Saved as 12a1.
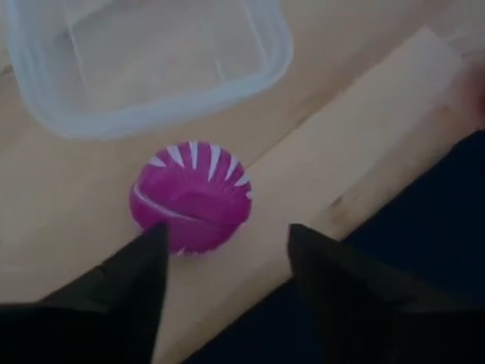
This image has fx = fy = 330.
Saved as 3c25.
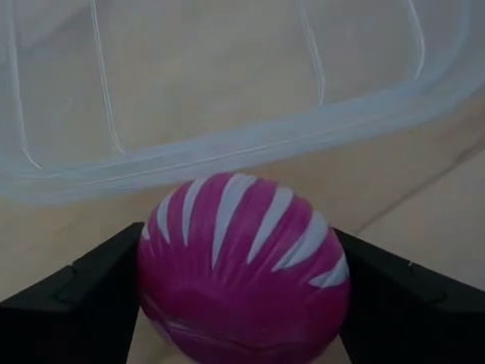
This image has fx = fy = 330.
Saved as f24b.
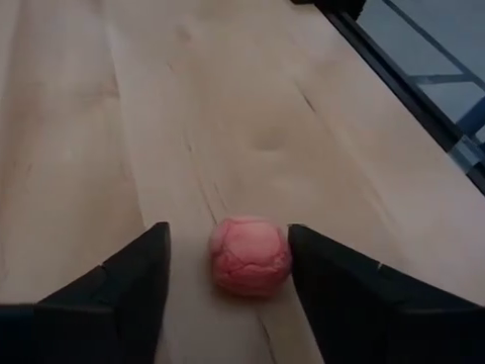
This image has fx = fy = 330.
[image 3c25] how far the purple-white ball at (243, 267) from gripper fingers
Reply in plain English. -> Measured from the fingertips, the purple-white ball at (243, 267) is 3.9 centimetres away.
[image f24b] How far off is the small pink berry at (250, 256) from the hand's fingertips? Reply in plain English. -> The distance separating the small pink berry at (250, 256) from the fingertips is 1.2 centimetres.
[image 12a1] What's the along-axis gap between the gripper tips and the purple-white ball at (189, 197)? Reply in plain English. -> In the gripper's forward direction, the gap from the tips to the purple-white ball at (189, 197) measures 3.3 centimetres.
